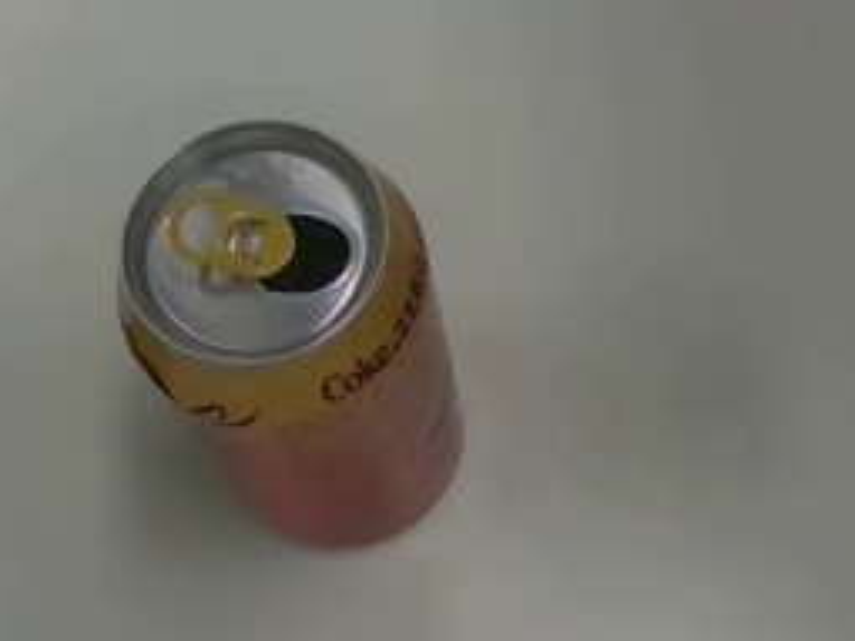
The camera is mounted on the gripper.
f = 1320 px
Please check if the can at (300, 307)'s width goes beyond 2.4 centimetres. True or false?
true
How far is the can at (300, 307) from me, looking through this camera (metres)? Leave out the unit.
0.258
